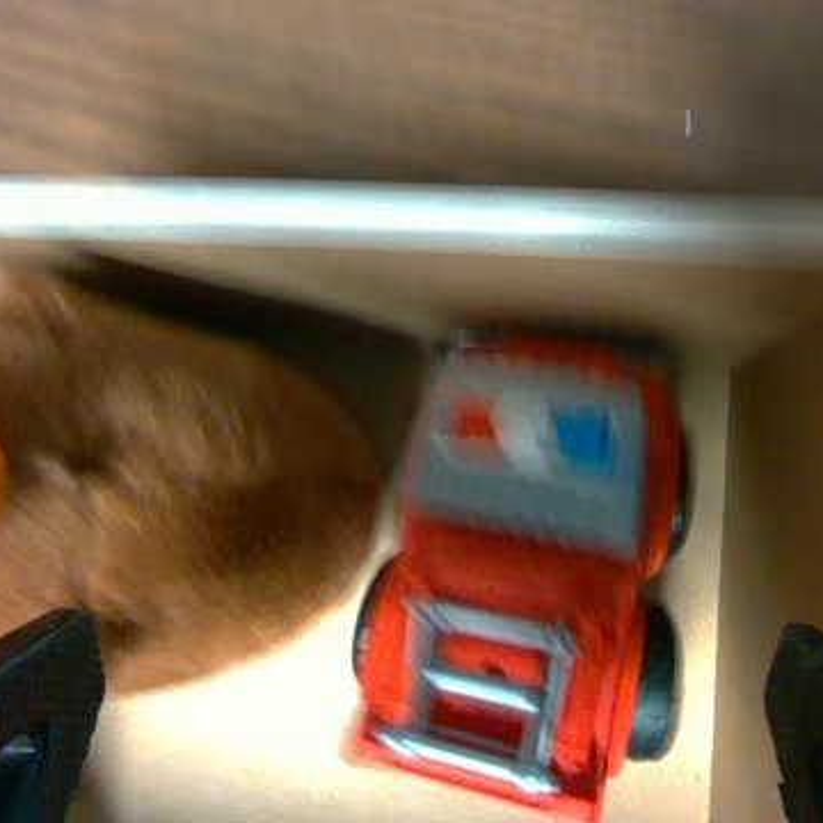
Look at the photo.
Q1. For the gripper to line up with the container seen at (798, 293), what vertical move in the end effector's frame is needed?
A1. Up by 3.8 centimeters.

Q2. left/right distance from the fingertips to the container
A2. Right by 6.1 centimeters.

Q3. How much does the wrist need to advance for the fingertips to be even with the red toy truck?
A3. 3.7 centimeters.

Q4. Which way must you shift to be aligned with the red toy truck: left or right?
A4. Right.

